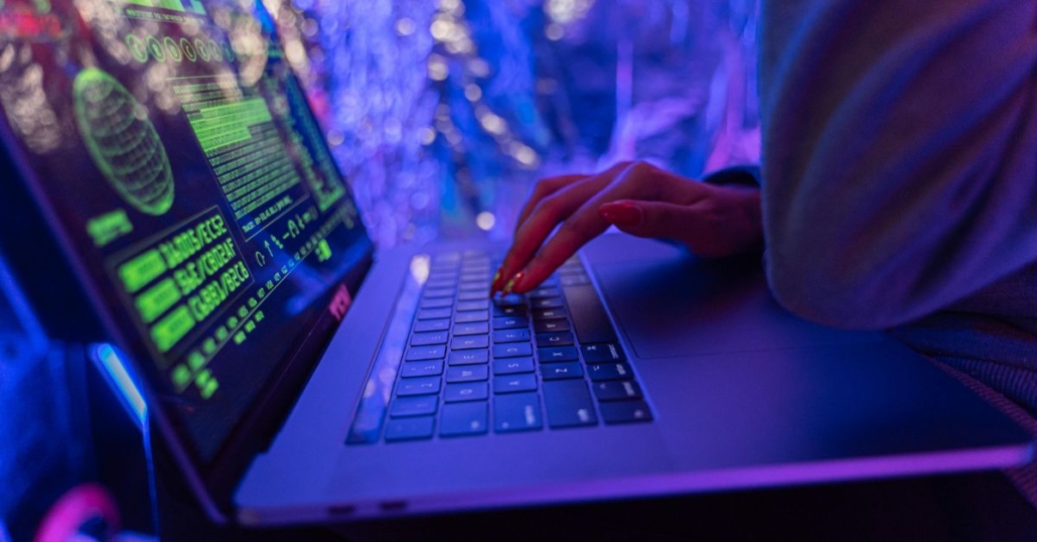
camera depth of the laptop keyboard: 29.1 centimetres
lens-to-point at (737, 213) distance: 37.3 centimetres
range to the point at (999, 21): 20.6 centimetres
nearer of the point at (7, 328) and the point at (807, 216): the point at (807, 216)
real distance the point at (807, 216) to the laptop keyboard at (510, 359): 13.2 centimetres
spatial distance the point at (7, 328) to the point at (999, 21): 52.9 centimetres
